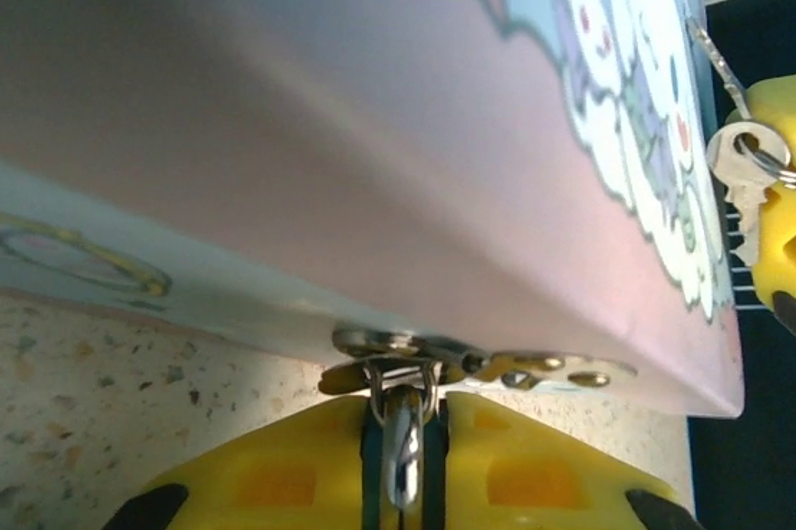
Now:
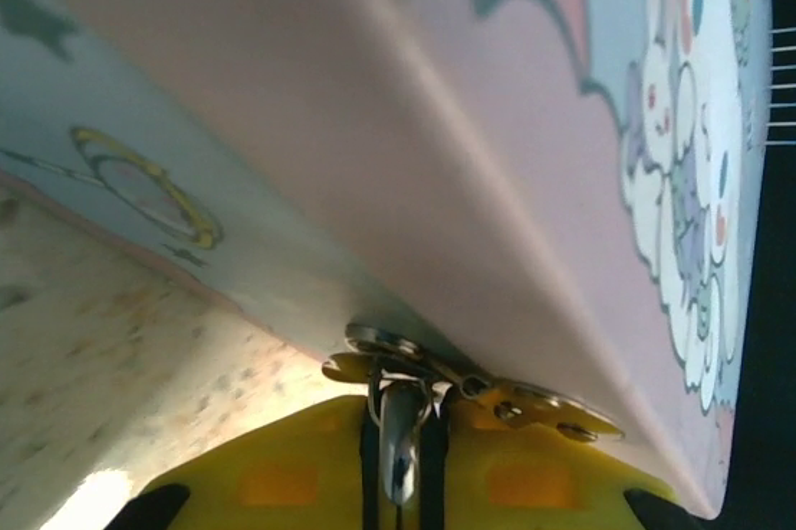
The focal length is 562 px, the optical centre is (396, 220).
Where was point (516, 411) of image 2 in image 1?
moved
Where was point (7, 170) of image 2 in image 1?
out of view
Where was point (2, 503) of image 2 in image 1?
out of view
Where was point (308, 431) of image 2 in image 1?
on the gripper
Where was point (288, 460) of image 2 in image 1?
on the gripper
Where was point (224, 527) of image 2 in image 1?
on the gripper
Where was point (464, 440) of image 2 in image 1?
on the gripper
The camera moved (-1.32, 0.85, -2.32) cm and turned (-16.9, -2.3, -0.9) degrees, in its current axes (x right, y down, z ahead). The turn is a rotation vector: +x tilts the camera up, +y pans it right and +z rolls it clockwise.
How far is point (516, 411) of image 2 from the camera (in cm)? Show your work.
In image 1: it moved, so can't triangulate
Depth ≈ 7.6 cm
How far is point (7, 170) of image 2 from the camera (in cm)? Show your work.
In image 1: out of view, so can't triangulate
Depth ≈ 7.0 cm
